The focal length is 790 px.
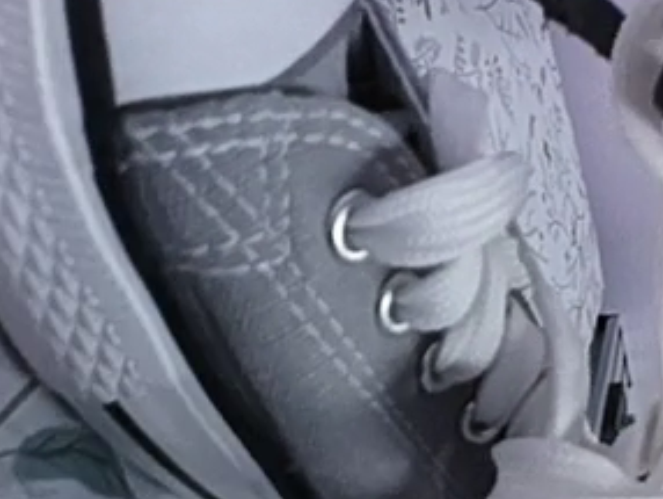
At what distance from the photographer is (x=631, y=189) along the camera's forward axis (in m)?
0.661

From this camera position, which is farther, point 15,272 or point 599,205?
point 599,205

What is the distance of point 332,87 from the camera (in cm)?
10.7

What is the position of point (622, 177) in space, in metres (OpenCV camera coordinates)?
(0.254, -0.064, 0.659)

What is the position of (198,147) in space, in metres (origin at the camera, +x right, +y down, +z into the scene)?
(-0.014, -0.011, 0.085)

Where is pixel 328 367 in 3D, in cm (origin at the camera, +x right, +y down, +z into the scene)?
(0.0, 1.5, 9.9)

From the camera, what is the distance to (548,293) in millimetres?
126

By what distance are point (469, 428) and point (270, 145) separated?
2.39 inches

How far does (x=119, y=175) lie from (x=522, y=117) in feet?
1.282

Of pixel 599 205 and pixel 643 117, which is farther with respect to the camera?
pixel 599 205

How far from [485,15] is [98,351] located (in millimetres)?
358

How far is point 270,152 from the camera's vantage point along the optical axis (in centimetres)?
9.0

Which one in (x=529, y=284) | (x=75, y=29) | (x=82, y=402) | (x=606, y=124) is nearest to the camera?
(x=75, y=29)

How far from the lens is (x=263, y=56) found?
3.57 inches

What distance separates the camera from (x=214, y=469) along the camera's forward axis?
0.109 meters

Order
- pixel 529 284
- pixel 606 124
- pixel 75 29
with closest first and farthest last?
1. pixel 75 29
2. pixel 529 284
3. pixel 606 124

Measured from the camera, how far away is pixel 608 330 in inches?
26.47

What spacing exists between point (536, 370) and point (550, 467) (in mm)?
18

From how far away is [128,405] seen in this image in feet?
0.326

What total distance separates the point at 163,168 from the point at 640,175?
2.100 feet

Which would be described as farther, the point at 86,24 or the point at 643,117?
the point at 643,117

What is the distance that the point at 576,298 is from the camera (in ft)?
1.684

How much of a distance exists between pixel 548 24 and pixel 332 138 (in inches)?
22.87
